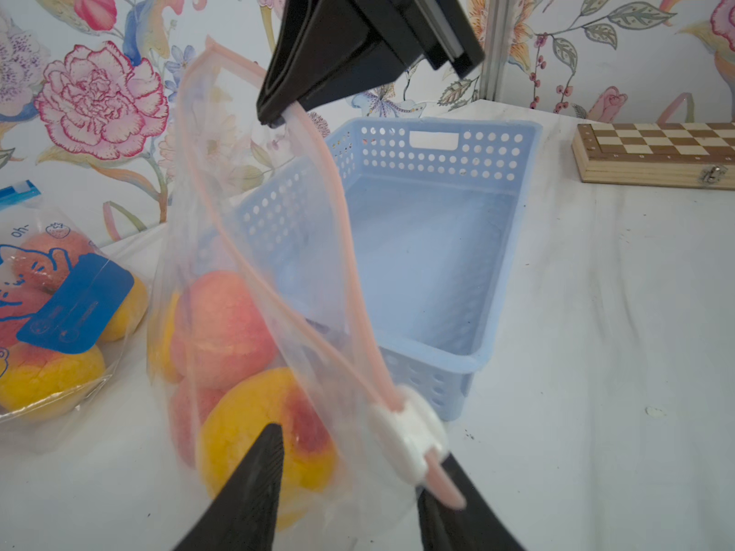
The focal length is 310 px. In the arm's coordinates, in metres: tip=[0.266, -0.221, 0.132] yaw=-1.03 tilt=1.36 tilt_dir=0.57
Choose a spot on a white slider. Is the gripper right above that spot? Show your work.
White slider: at (408, 439)
Where the gripper would land: (376, 546)
Gap right in the picture ≈ 0.017 m
Gap up in the picture ≈ -0.011 m, ignoring height (the point only appears above the landing spot because of the viewpoint)
Picture right, in the arm's axes = (cos(yaw), sin(yaw)) = (cos(-1.03), sin(-1.03)) = (0.515, -0.857)
Picture up, in the arm's axes = (-sin(yaw), cos(yaw)) = (0.857, 0.515)
Move = gap right * picture right + gap up * picture up = 0.017 * (0.515, -0.857) + (-0.011) * (0.857, 0.515) = (-0.001, -0.020) m
Target = tip + move = (0.266, -0.221) + (-0.001, -0.020) = (0.265, -0.241) m
Length of the move = sqrt((-0.001)^2 + (-0.020)^2) = 0.02002 m
Lined up (within 0.02 m)? 0.02002 >= 0.02, so no
